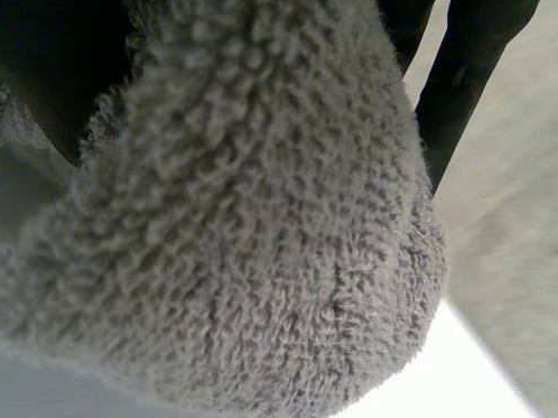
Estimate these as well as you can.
What's the straight distance from the point at (479,401) over to the point at (550,358), in cm? Round it. Digits only.

21

Of the point at (424,56) and the point at (510,359), which one is farther from the camera?

point at (424,56)

Quick one: the point at (509,147) nearer the lens than the point at (479,401)? (Y/N)

N.

Does the point at (550,358) lie beyond 30 centimeters of the camera? (Y/N)

Y.

